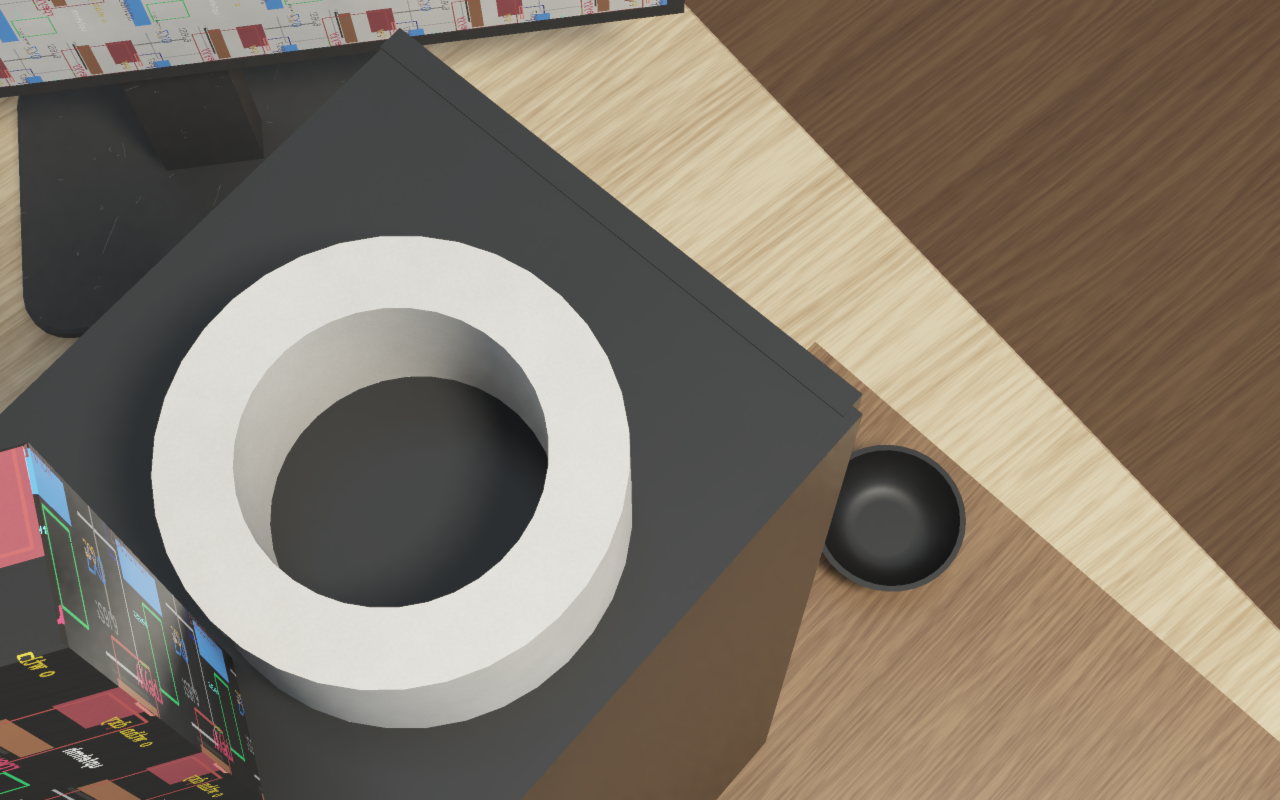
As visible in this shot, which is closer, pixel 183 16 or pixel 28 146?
pixel 183 16

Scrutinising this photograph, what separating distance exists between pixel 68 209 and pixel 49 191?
0.016m

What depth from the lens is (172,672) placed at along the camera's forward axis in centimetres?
41.1

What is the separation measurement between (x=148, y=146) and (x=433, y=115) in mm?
589

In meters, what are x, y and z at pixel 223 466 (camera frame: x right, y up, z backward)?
(-0.100, -0.016, -0.467)

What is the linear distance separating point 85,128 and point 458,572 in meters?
0.680

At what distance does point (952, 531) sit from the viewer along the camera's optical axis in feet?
3.305

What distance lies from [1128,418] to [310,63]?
115.5 centimetres

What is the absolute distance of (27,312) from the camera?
1.065 m

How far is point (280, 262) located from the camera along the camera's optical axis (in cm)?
53.8

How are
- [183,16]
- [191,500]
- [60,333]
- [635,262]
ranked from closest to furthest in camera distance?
[191,500] → [635,262] → [183,16] → [60,333]

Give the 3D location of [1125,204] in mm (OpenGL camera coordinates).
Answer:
(523, 210, -2097)

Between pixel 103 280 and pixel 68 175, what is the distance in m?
0.069

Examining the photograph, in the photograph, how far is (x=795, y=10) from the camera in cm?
218.2

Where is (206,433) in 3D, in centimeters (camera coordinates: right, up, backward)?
(-10.5, -0.8, -47.0)

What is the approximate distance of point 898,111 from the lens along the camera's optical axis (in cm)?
213.8

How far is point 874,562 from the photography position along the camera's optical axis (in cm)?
101.7

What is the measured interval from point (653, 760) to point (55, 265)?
22.19 inches

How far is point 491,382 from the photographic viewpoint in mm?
513

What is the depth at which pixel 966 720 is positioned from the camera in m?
0.992

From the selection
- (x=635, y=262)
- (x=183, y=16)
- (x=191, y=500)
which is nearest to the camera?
(x=191, y=500)

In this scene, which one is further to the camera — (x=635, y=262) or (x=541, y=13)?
(x=541, y=13)
